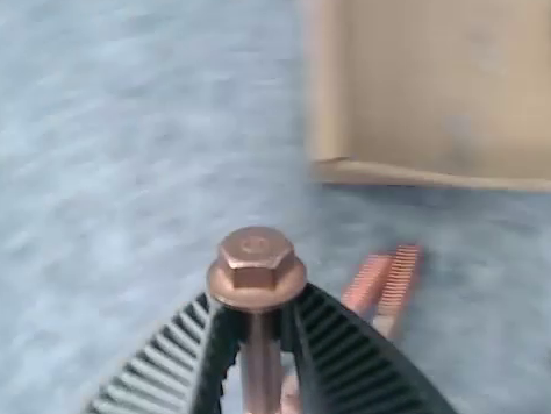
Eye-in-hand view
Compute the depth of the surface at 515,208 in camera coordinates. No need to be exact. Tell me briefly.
19 cm from the camera.
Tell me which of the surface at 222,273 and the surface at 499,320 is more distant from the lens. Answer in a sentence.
The surface at 499,320 is more distant.
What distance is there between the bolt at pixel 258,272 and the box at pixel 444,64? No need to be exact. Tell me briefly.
About 14 cm.
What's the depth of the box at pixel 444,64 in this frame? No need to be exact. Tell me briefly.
About 21 cm.
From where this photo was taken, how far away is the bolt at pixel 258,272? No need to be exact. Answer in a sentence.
I'd estimate 11 cm.
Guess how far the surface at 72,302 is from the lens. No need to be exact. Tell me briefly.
Looks like 20 cm.
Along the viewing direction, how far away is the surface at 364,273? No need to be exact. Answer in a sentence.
I'd say 19 cm.
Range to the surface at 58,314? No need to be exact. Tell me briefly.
Depth: 20 cm.
